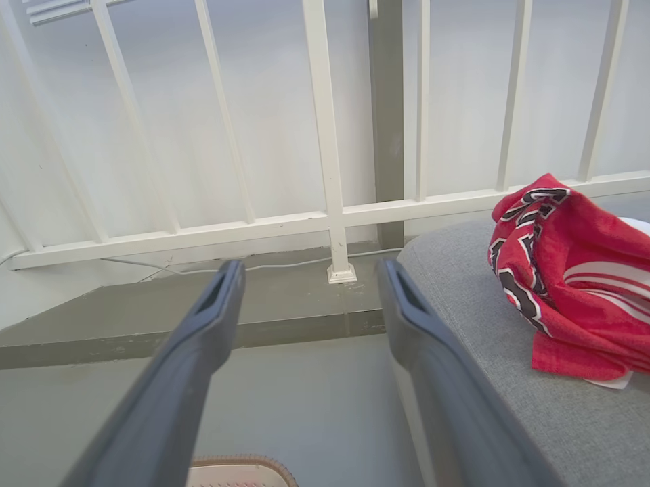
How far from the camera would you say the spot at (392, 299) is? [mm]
About 92 millimetres.
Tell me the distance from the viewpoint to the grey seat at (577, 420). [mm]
About 222 millimetres.
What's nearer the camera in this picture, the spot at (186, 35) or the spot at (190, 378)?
The spot at (190, 378).
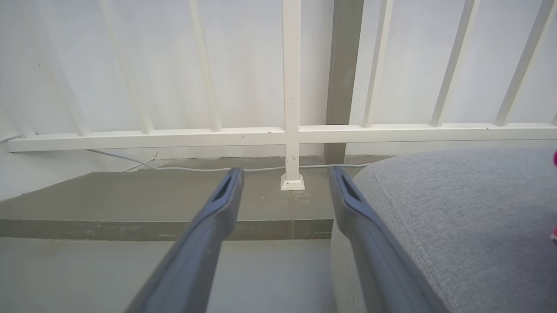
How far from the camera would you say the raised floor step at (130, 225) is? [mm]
About 555 millimetres.
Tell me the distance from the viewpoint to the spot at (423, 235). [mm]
About 186 millimetres.
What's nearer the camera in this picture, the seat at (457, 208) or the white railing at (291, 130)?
The seat.
